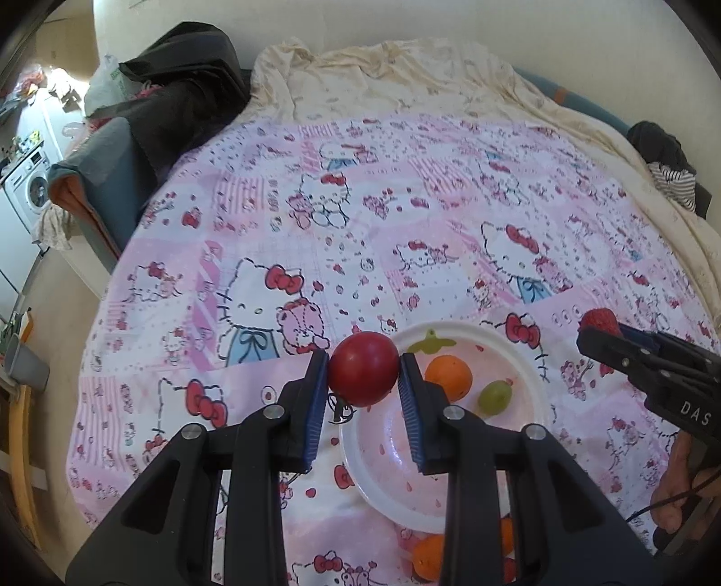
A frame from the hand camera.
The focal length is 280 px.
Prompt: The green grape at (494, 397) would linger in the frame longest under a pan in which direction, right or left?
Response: right

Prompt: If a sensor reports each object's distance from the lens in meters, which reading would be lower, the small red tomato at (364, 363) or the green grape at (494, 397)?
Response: the small red tomato

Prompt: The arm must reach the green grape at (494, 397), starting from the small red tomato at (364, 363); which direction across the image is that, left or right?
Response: right

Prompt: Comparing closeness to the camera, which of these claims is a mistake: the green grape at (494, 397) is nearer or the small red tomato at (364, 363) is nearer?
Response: the green grape is nearer

